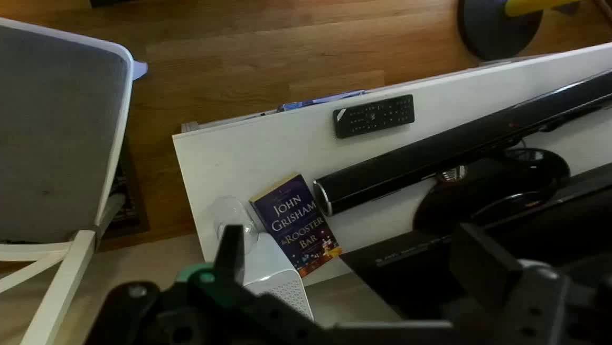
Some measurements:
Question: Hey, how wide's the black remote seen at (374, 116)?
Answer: Maybe 56 mm.

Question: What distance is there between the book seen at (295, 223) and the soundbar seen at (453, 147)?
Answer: My estimate is 333 mm.

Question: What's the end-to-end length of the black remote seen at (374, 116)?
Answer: Somewhere around 162 mm.

